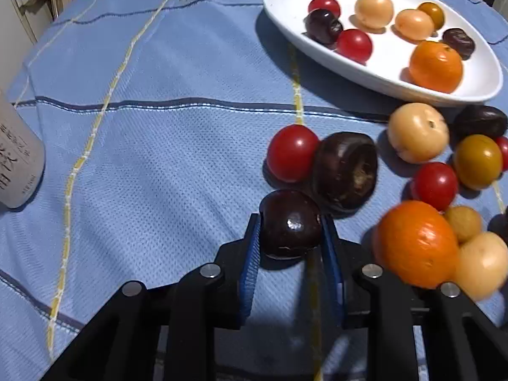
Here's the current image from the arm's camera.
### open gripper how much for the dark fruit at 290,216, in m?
0.027m

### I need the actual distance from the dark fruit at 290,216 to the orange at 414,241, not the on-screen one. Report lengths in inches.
2.2in

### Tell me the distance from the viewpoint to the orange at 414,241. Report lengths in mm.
97mm

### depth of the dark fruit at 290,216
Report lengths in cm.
11.0cm

